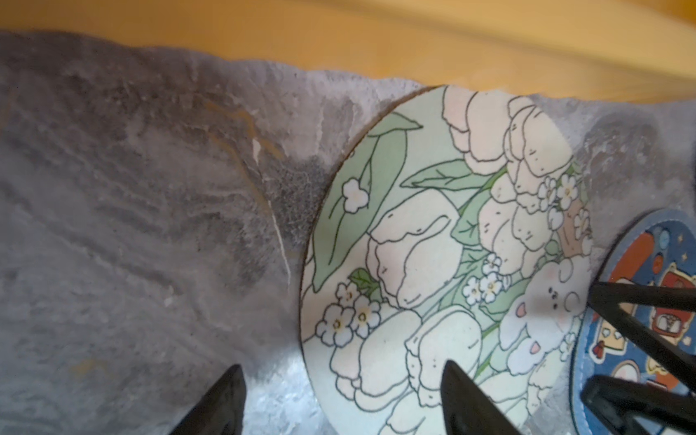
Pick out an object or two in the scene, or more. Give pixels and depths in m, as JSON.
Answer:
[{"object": "flower coaster", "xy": [439, 255], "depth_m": 0.127}]

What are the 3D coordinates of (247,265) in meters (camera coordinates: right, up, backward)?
(-0.035, -0.016, -0.096)

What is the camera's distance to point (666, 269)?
20.1cm

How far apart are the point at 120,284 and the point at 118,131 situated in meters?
0.042

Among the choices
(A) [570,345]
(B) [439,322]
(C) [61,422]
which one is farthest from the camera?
(A) [570,345]

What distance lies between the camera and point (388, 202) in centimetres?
11.4

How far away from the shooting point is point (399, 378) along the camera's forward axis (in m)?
0.127

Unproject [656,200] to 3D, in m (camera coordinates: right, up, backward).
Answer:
(0.214, 0.011, -0.193)

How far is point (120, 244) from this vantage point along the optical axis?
0.082m

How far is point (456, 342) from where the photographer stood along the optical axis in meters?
0.137

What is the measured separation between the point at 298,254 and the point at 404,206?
4.8 cm

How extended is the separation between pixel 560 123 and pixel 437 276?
10.3 cm

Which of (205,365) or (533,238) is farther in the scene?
(533,238)

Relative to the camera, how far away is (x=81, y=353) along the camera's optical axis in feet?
0.266

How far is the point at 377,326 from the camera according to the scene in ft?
0.391

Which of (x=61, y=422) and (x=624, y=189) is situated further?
(x=624, y=189)

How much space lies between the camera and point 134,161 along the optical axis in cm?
8.0

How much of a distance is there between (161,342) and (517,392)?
18.1 centimetres
